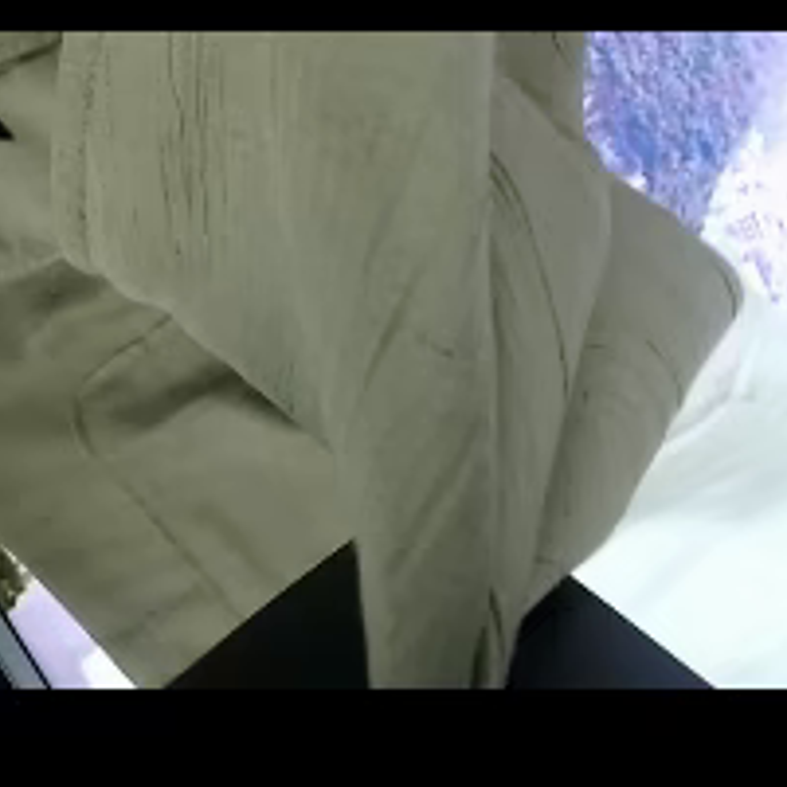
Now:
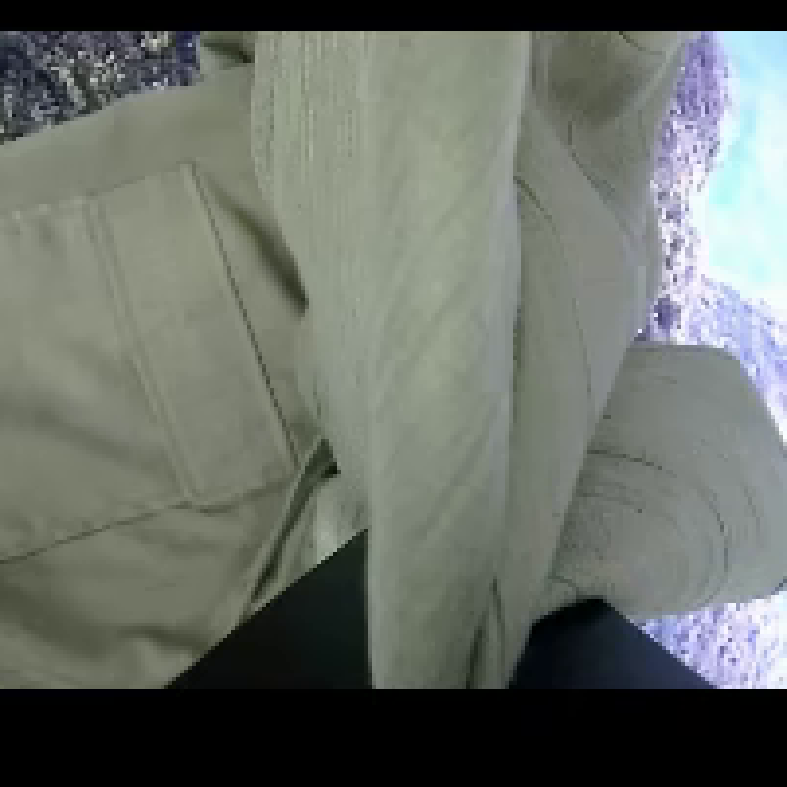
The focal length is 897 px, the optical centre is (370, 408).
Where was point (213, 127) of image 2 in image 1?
out of view
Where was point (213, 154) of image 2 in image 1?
out of view
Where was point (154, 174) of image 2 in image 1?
out of view
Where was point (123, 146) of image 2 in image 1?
out of view
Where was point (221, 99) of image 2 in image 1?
out of view
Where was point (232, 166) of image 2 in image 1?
out of view
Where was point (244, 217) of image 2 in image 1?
out of view
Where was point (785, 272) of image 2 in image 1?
out of view
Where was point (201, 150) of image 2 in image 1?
out of view
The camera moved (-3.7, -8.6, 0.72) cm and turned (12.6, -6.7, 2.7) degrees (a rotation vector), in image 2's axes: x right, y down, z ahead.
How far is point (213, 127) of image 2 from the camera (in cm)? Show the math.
Match in image 1: out of view, so can't triangulate
Estimated depth: about 42.8 cm
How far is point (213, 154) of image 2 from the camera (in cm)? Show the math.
Match in image 1: out of view, so can't triangulate
Estimated depth: about 42.7 cm
